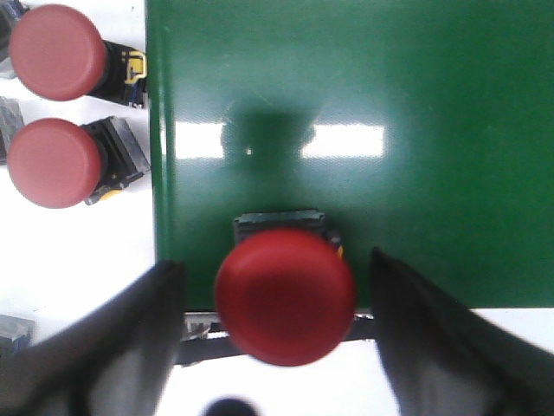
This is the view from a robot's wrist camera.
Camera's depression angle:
80°
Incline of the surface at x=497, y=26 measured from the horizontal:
1°
